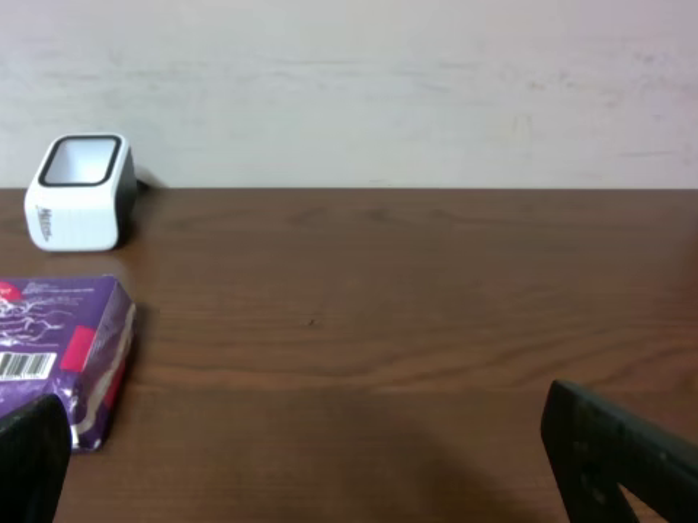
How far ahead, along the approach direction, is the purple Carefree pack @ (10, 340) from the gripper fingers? 15.5 centimetres more.
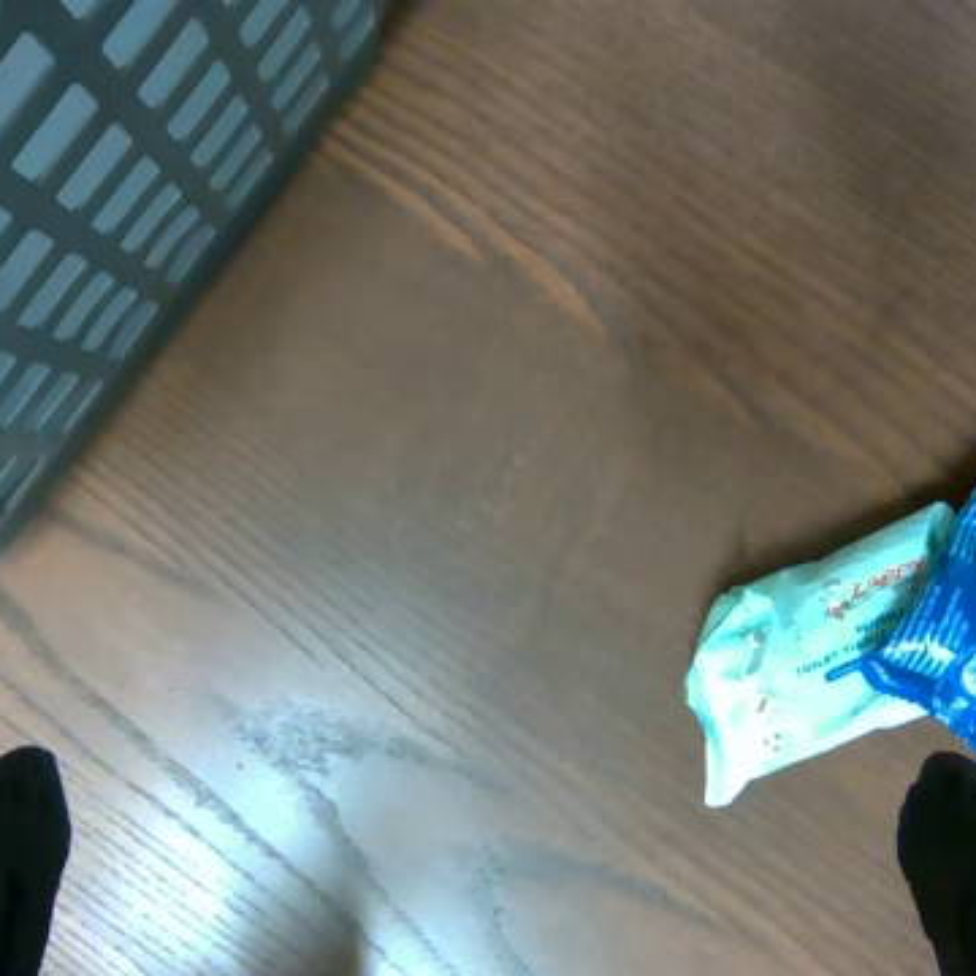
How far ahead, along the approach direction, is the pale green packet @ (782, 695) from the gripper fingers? 18.9 centimetres more.
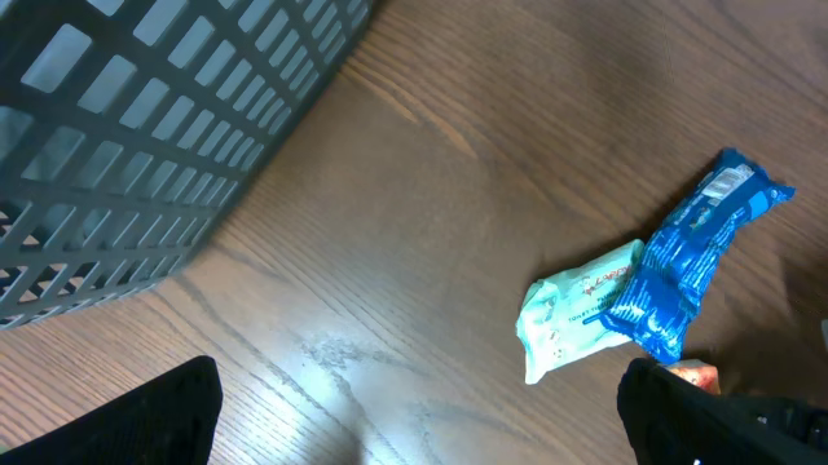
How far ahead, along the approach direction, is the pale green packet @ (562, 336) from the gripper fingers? 18.7 centimetres more.
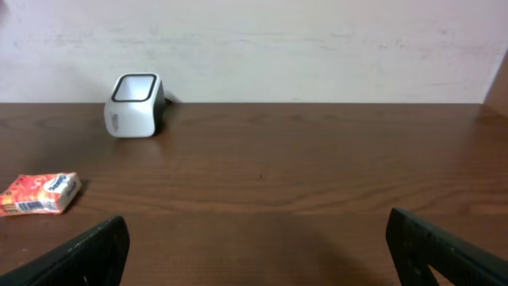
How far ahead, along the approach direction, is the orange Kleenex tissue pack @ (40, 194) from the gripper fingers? 18.0 centimetres more.
